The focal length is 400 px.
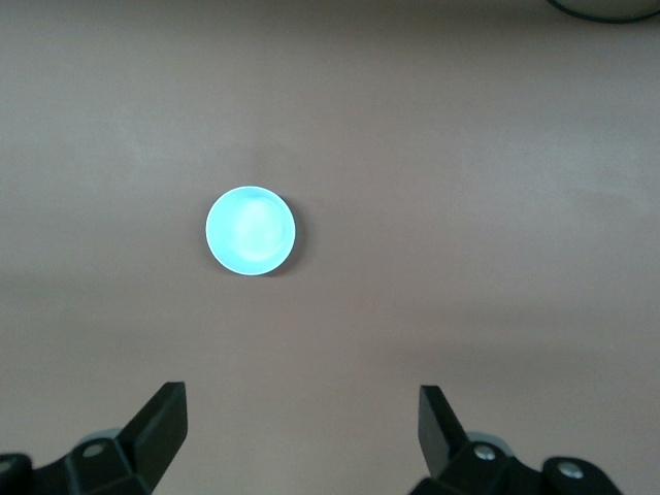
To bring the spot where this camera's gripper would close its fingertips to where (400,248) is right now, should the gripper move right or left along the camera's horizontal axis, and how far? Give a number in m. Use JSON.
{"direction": "right", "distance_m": 0.110}

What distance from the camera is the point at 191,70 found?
557 mm

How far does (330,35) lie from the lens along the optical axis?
553mm

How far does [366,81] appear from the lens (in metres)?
0.559

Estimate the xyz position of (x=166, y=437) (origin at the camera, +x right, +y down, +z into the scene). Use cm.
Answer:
(-5.5, 6.3, 13.2)

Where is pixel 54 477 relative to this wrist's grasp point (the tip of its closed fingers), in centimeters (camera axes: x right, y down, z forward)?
(-6.1, -0.1, -6.2)

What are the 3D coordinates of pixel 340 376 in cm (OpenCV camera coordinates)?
(1.2, 19.2, 59.9)

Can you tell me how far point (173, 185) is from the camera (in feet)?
1.879

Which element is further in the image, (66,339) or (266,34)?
(66,339)

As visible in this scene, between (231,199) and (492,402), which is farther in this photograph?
(492,402)

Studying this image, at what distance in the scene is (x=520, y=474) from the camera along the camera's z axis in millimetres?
102

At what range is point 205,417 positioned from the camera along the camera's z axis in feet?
1.987

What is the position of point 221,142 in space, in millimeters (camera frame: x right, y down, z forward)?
(-159, -151, 567)

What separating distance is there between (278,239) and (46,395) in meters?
0.431

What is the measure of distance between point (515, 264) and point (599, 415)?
27.2 cm

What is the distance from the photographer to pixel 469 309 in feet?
1.933

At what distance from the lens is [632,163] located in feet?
1.867

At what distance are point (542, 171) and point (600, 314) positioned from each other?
231 millimetres

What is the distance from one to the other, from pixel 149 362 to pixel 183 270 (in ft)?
0.495

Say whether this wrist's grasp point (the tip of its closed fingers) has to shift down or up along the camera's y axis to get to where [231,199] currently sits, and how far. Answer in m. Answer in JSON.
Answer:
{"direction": "up", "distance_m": 0.127}

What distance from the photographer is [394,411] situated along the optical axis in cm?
60.4

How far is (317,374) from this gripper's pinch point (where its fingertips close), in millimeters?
454

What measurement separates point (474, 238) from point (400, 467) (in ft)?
1.212

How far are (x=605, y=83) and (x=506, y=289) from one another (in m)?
0.323
